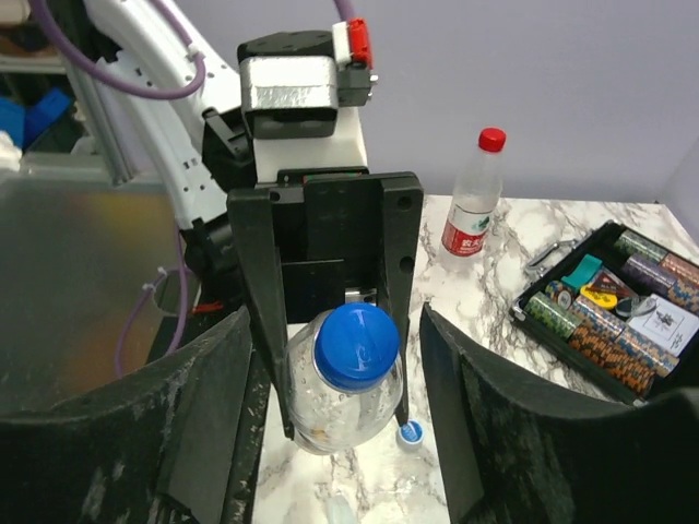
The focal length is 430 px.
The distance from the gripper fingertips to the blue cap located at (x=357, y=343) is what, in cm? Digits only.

1.1

